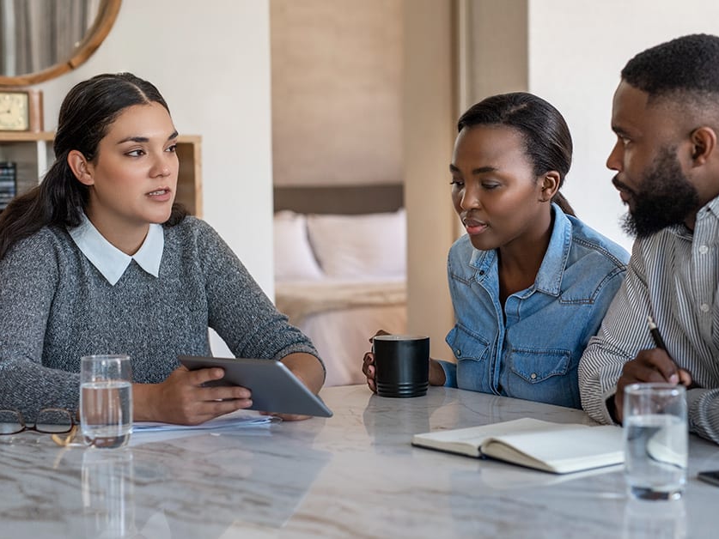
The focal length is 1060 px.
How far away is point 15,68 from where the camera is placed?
10.4 ft

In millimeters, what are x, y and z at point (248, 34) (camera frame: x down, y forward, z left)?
(-741, 3380, 349)

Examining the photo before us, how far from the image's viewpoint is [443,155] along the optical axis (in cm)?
377

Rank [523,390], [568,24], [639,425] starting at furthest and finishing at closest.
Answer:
[568,24] → [523,390] → [639,425]

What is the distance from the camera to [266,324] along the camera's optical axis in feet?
6.21

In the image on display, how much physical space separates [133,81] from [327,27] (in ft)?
14.8

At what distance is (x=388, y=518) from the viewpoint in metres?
1.01

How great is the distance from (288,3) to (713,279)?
5072mm

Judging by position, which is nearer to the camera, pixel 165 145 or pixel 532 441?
pixel 532 441

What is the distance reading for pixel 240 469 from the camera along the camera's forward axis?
1.24 metres

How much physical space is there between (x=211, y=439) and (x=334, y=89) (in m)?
5.17

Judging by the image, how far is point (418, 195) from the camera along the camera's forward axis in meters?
3.94

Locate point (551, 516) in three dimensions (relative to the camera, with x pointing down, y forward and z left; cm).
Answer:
(23, 99, -18)

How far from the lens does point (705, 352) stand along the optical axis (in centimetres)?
144

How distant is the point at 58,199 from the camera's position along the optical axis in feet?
6.19

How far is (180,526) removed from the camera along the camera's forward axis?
1024 millimetres

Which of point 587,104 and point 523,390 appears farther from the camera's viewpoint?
point 587,104

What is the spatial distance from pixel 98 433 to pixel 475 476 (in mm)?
503

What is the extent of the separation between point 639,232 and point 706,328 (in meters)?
0.17

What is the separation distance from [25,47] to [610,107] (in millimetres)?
1768

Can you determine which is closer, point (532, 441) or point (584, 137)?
point (532, 441)

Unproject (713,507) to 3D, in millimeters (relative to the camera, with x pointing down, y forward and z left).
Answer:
(226, 993, -336)

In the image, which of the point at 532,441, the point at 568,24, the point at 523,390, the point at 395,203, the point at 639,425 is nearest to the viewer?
the point at 639,425
